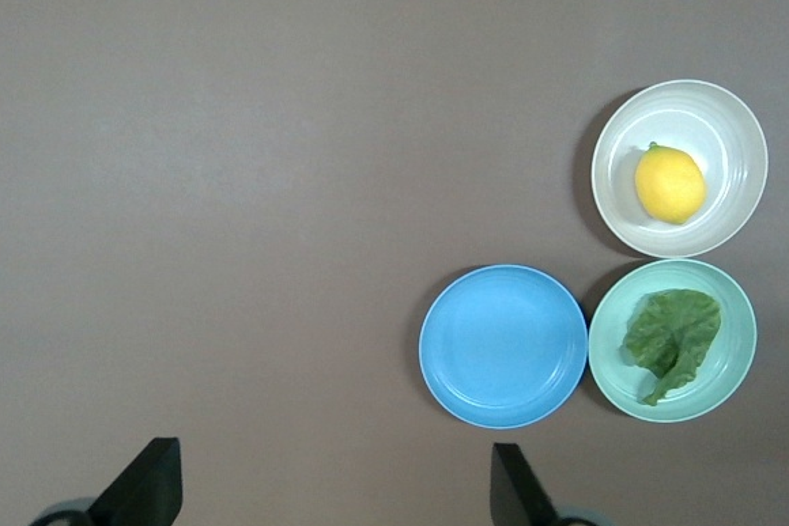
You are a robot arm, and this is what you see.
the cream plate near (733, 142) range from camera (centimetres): 59.2
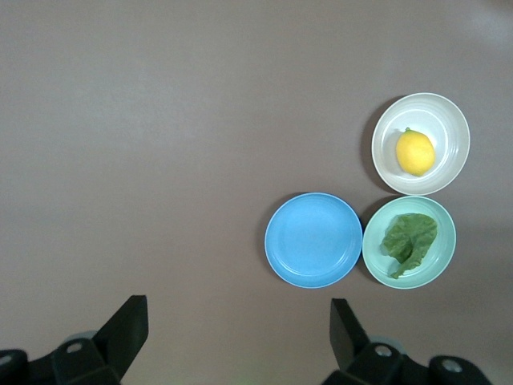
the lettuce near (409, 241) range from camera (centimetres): 64.4
